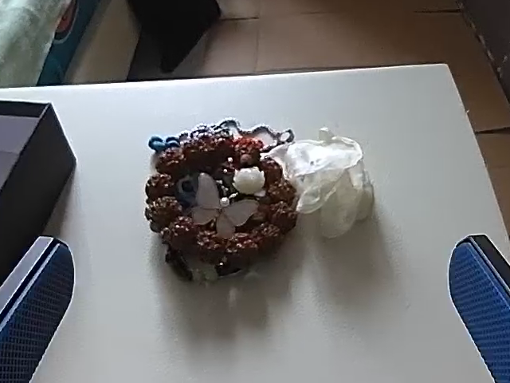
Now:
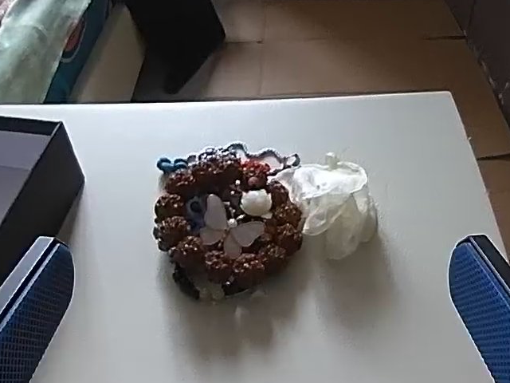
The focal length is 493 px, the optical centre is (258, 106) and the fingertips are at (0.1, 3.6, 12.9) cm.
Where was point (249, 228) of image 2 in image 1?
[242, 207]
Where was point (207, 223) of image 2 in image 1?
[199, 202]
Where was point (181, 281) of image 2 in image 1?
[173, 262]
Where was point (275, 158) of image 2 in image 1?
[268, 134]
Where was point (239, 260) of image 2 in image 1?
[232, 240]
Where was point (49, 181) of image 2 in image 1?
[39, 164]
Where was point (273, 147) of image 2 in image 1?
[266, 123]
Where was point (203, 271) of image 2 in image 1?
[195, 252]
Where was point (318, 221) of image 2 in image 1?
[312, 199]
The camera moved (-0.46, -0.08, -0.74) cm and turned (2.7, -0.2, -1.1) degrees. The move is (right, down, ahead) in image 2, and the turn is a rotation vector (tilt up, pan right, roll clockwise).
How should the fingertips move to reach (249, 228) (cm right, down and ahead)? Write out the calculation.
Match in image 1: (242, 207)
Lens distortion: small
Corrected for the turn = (242, 207) rotated by (-2.7, 0.2, 1.1) degrees = (241, 231)
Parallax in x = 241 - 249 = -8 px, too small to triangulate
Depth by eye ≈ 29.6 cm
Right of the camera ≈ -0.6 cm
Down from the camera ≈ 7.5 cm
Offset = (right, down, depth) - fingertips = (-0.6, 7.5, 29.6) - (0.1, 3.6, 12.9) = (-0.7, 3.9, 16.7) cm
Between the fingers? no
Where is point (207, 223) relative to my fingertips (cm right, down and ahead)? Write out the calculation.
Match in image 1: (199, 202)
Lens distortion: small
Corrected for the turn = (199, 202) rotated by (-2.7, 0.2, 1.1) degrees = (198, 225)
Parallax in x = 198 - 207 = -9 px, too small to triangulate
Depth by eye ≈ 29.3 cm
Right of the camera ≈ -3.1 cm
Down from the camera ≈ 7.1 cm
Offset = (right, down, depth) - fingertips = (-3.1, 7.1, 29.3) - (0.1, 3.6, 12.9) = (-3.2, 3.5, 16.4) cm
Between the fingers? no
